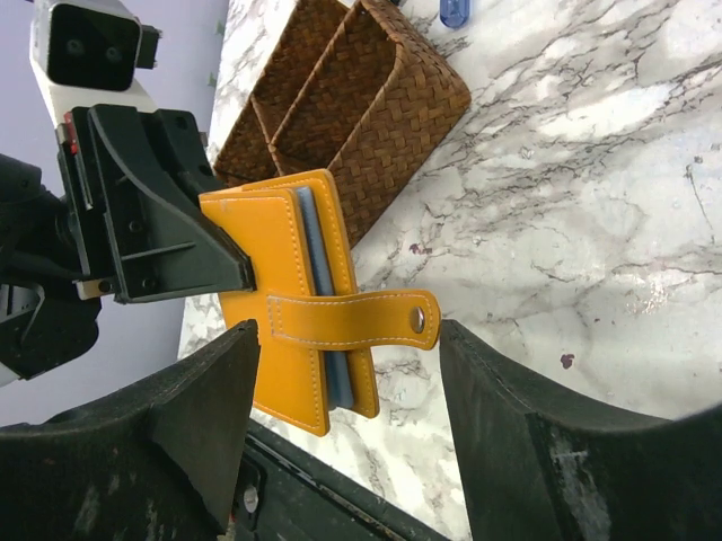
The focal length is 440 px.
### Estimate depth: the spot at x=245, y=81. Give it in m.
approximately 0.683 metres

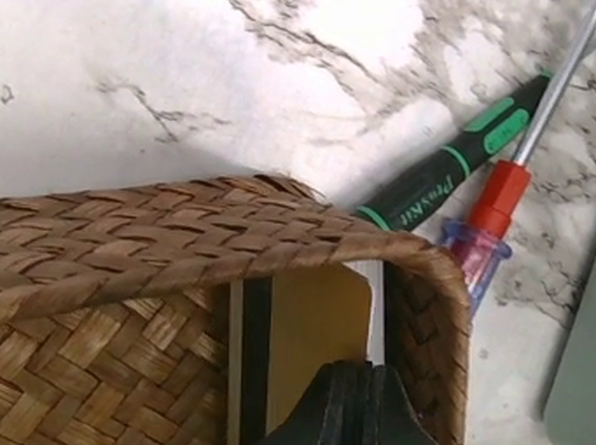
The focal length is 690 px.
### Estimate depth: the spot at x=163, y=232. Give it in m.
approximately 0.152 metres

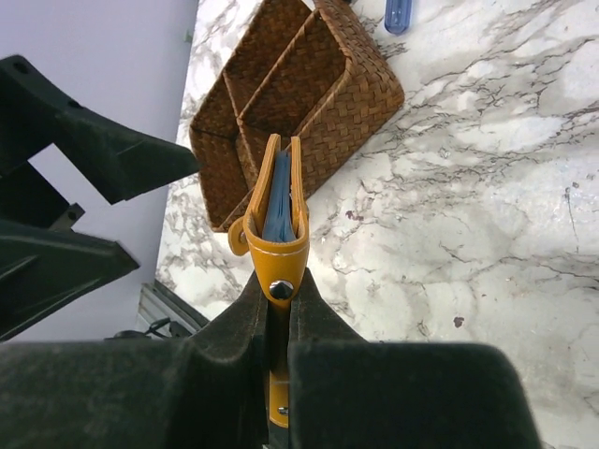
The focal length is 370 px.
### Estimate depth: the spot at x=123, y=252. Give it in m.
approximately 0.148 metres

